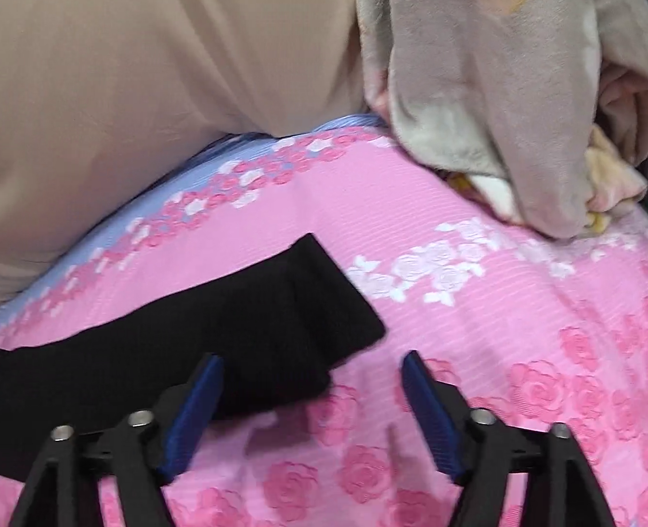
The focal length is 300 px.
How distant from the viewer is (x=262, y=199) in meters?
0.358

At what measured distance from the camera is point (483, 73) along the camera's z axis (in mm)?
223

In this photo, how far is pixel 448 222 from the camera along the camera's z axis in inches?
9.51

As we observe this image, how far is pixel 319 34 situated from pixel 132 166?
1.200 feet

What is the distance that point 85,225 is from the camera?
1.488 feet

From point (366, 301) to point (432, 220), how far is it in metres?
0.105

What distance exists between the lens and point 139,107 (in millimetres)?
340

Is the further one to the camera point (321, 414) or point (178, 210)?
point (178, 210)

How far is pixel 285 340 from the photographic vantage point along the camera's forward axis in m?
0.194

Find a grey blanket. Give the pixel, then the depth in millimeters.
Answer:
(503, 78), 203 millimeters

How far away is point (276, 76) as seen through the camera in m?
0.374

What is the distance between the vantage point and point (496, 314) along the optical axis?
170 millimetres

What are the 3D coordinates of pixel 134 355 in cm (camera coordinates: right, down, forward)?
(-17.3, 8.1, 22.1)

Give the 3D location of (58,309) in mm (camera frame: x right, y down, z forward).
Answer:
(-459, 70, 357)

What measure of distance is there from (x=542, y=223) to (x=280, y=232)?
27.7 centimetres

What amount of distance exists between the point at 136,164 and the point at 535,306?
55.9cm

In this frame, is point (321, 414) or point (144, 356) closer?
point (321, 414)

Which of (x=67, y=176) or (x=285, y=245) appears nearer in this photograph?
(x=285, y=245)
